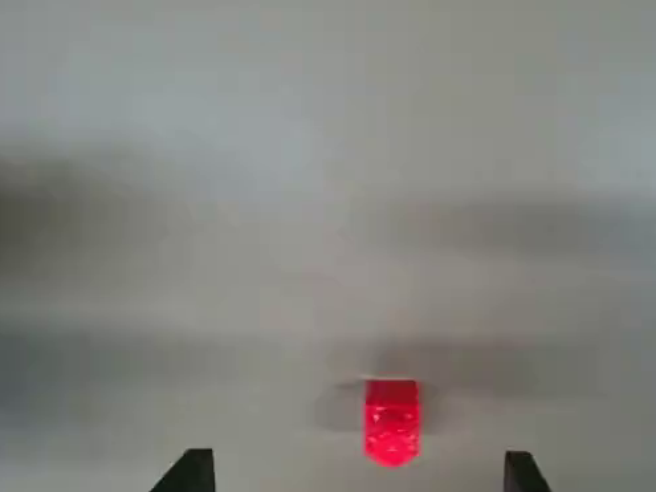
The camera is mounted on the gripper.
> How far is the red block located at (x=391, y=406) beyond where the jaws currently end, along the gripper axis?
12.4 cm
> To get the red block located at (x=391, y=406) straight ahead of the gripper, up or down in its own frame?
down
